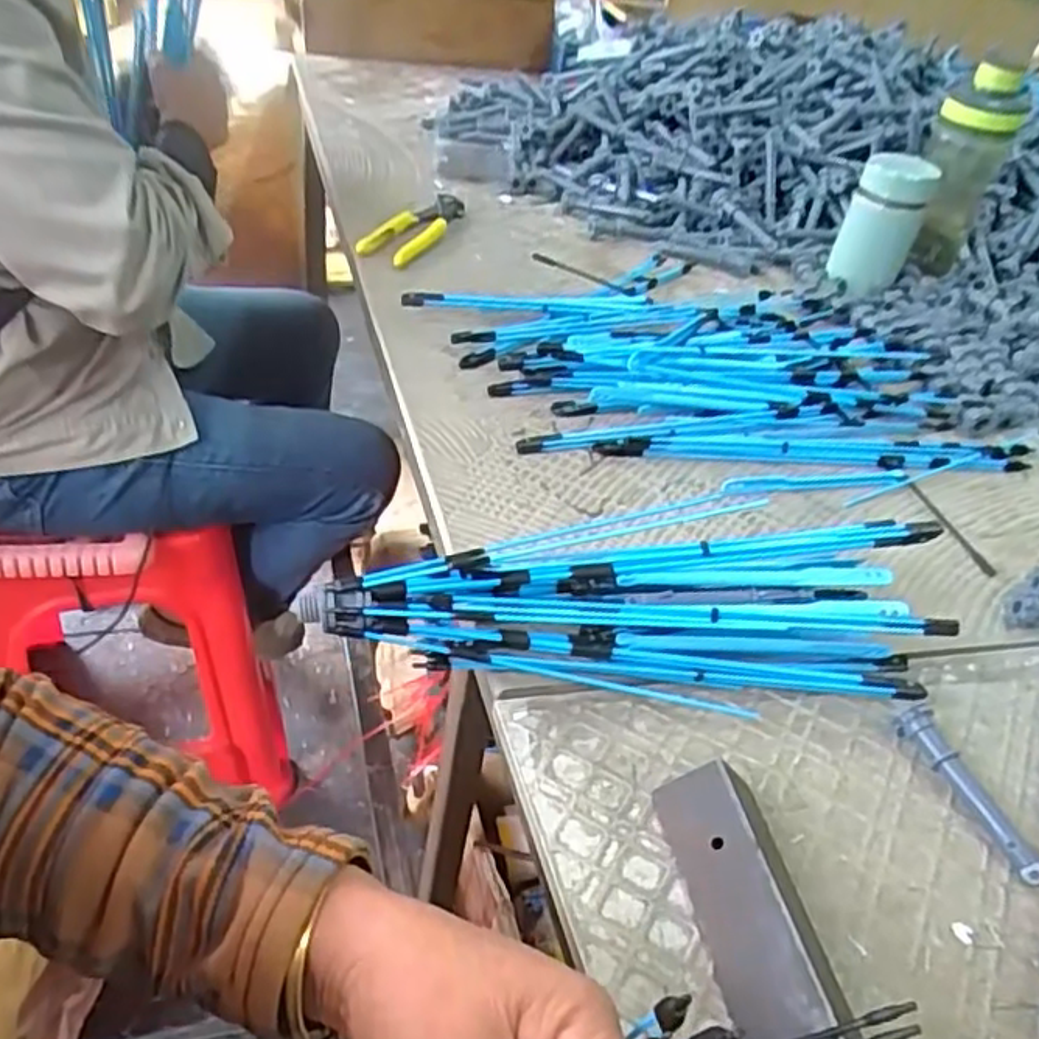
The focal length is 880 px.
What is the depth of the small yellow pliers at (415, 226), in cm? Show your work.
Opposite edges: (359, 257), (451, 193)
True size parallel to the image plane ≈ 10.6 cm
Apparent size = √((451 - 359)² + (257 - 193)²) = 112 px
Distance from the camera = focal length × true size / apparent size = 880 × 10.6 / 112 = 83.3 cm
